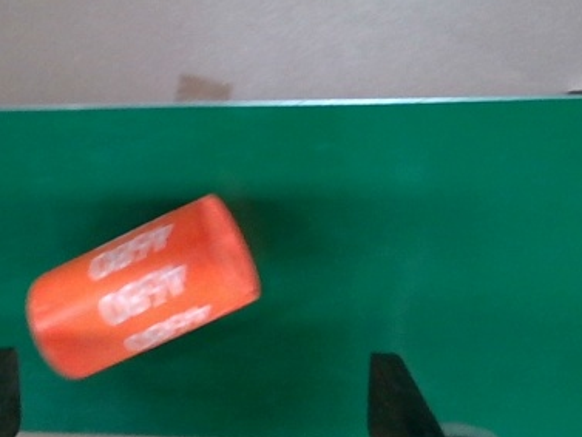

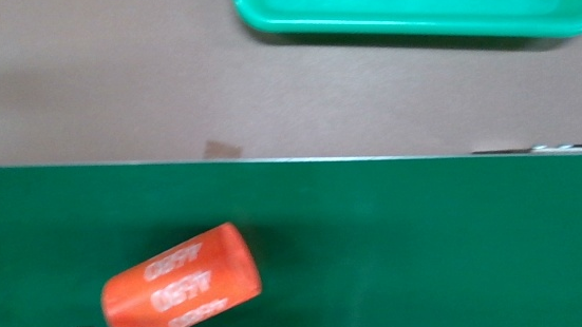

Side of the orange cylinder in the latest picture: left.
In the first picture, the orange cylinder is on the left.
